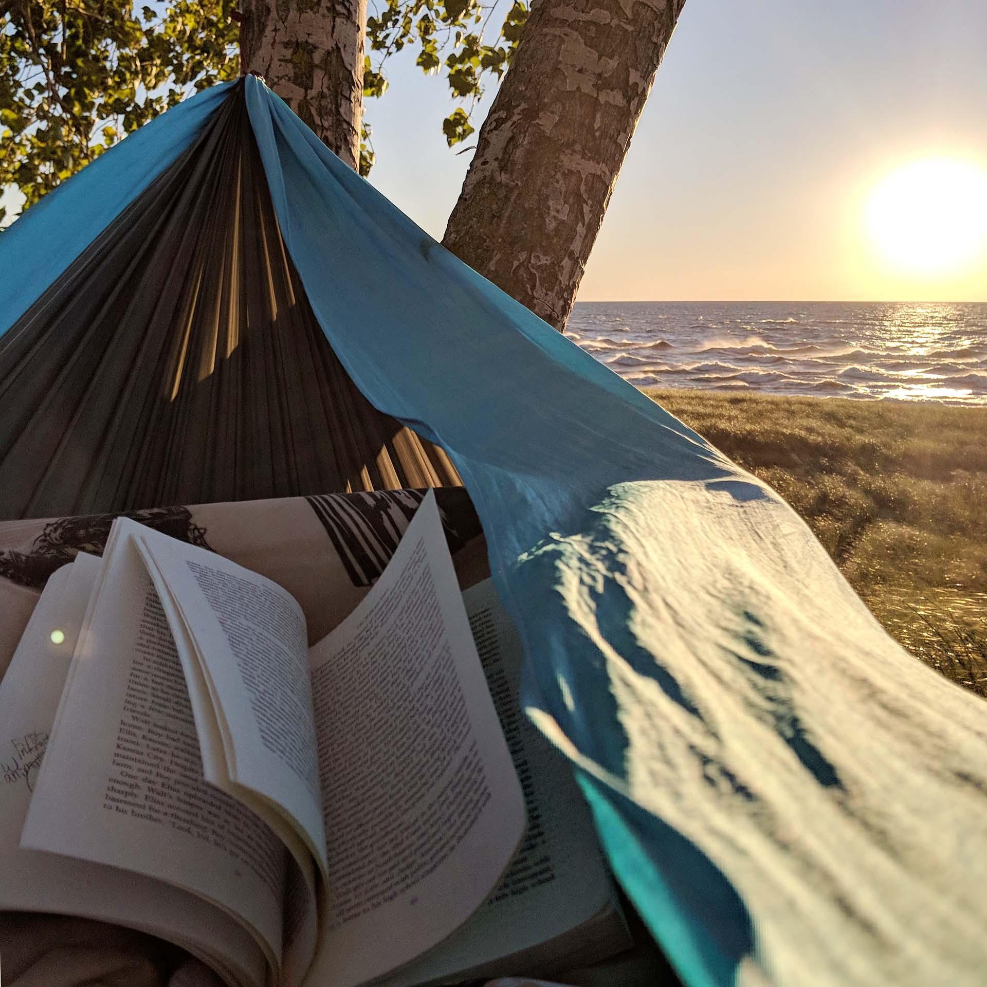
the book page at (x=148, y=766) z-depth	442 millimetres
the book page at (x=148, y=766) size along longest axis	200 millimetres
